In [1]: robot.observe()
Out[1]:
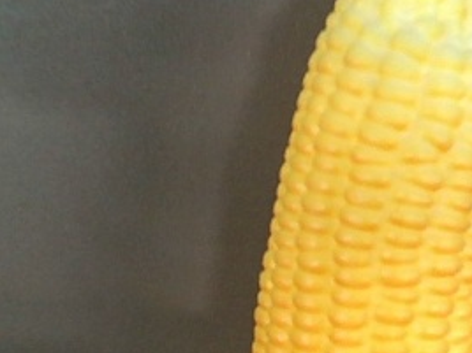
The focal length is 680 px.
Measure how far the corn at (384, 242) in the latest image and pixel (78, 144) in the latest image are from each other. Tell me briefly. ~8.1 centimetres
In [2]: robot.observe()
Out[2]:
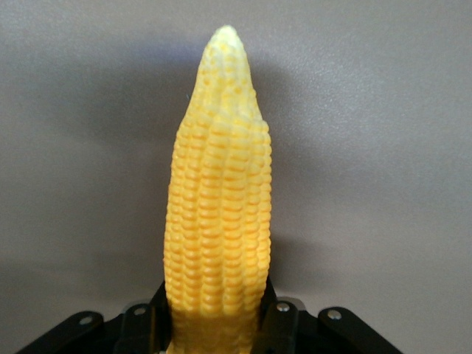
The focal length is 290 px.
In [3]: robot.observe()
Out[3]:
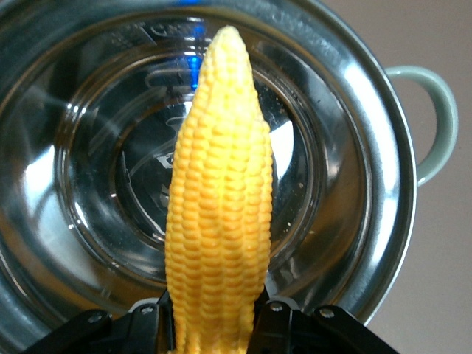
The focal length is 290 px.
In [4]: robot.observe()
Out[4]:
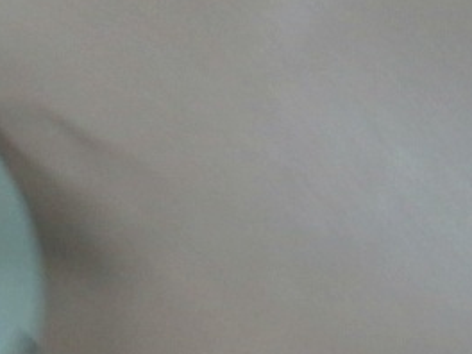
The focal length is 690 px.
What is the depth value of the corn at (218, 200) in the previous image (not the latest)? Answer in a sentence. I'd estimate 10.6 centimetres.
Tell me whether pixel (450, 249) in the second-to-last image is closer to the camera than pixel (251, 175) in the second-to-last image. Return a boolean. False
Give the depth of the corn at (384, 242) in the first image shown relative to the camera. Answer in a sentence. The camera is 12.2 centimetres from the corn at (384, 242) in the first image shown.
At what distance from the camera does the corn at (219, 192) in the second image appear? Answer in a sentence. That's 10.9 centimetres.
